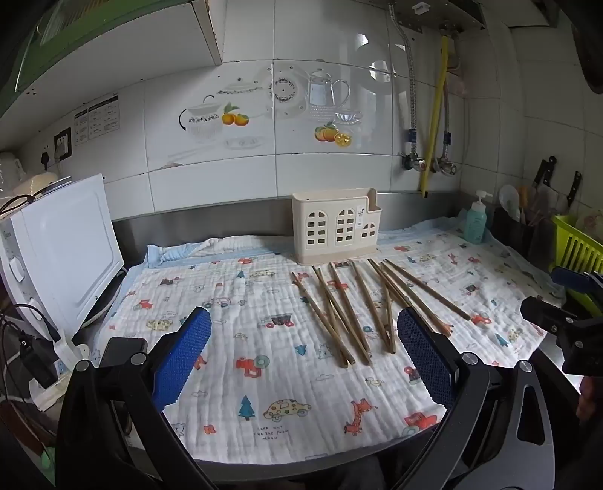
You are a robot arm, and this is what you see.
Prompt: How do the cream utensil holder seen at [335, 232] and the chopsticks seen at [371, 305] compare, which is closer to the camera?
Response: the chopsticks

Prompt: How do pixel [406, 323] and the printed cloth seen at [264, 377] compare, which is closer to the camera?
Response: pixel [406, 323]

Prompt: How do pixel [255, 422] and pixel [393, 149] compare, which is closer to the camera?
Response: pixel [255, 422]

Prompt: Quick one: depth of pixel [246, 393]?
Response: 8.8 inches

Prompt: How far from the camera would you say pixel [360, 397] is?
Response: 8.5 inches

